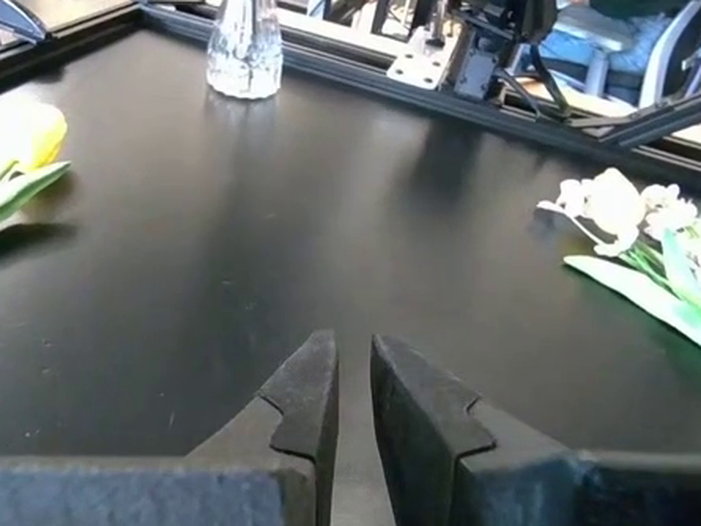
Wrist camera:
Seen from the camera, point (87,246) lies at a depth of 281 mm.
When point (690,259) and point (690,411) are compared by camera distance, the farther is point (690,259).
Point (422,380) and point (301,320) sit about 197 mm from each other.
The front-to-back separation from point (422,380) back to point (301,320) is 193 mm.
